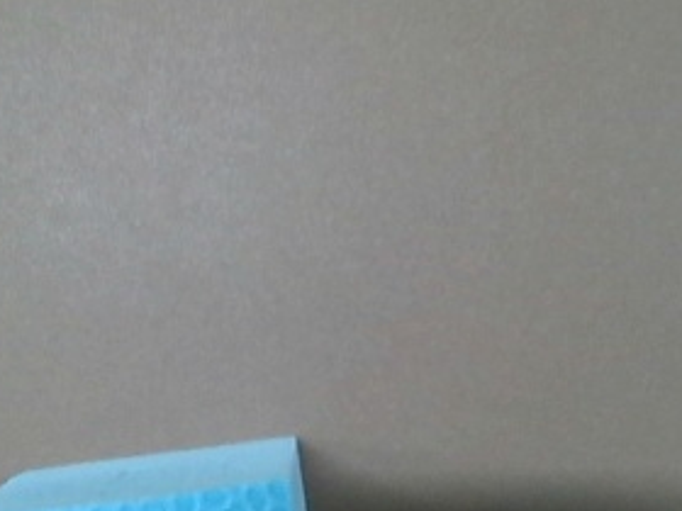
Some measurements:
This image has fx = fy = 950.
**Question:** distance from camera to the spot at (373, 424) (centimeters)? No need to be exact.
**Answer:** 20 cm

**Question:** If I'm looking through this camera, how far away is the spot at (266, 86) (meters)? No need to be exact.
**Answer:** 0.21 m

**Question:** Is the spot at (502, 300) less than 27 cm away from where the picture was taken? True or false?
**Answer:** true

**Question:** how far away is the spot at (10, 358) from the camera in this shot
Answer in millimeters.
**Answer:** 196 mm

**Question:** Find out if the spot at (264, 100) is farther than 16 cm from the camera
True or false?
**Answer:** true

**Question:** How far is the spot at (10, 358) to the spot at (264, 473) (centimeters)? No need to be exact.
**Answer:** 8 cm

